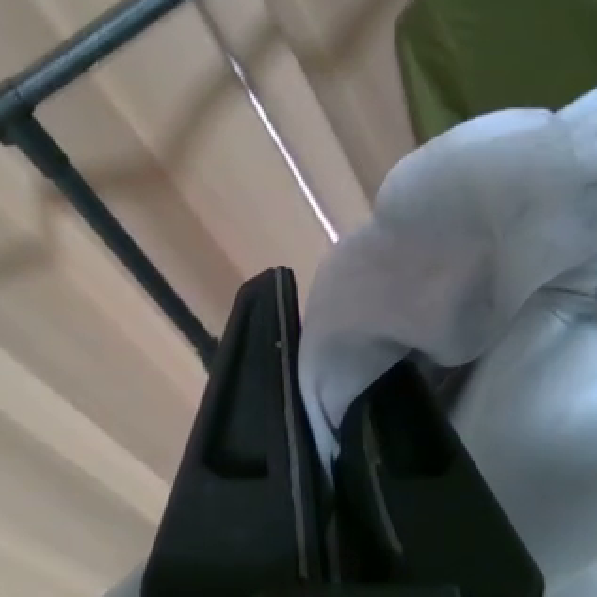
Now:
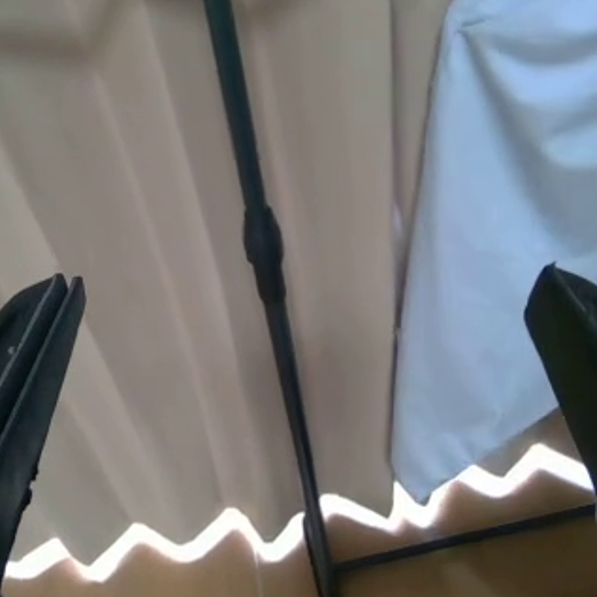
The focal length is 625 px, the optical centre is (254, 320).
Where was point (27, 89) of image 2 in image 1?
[9, 300]
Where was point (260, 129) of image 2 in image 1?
[217, 250]
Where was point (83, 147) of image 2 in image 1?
[74, 323]
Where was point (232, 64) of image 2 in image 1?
[132, 257]
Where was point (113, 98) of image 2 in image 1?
[83, 276]
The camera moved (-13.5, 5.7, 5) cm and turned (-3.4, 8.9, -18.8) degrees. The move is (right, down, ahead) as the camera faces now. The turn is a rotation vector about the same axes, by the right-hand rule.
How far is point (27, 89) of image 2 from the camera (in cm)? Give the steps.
In image 1: (9, 300)
Lens distortion: small
With the camera's turn undone = (9, 300) rotated by (3.4, -8.9, 18.8) degrees = (-84, 159)
Parallax in x = -84 - 27 = -111 px
Pixels from centre = -84 - 254 = -338 px
Depth = (focal length × move right - pixels from centre × move ahead) / parallax = (625 × (-13.5) - (-338) × 5) / (-111) = (-8437.5 - (-1690)) / (-111) = -6747.5 / (-111) = 60.8 cm
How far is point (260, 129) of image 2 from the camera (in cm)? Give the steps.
In image 1: (217, 250)
Lens distortion: small
With the camera's turn undone = (217, 250) rotated by (3.4, -8.9, 18.8) degrees = (151, 187)
Parallax in x = 151 - 260 = -109 px
Pixels from centre = 151 - 254 = -103 px
Depth = (focal length × move right - pixels from centre × move ahead) / parallax = (625 × (-13.5) - (-103) × 5) / (-109) = (-8437.5 - (-515)) / (-109) = -7922.5 / (-109) = 72.7 cm
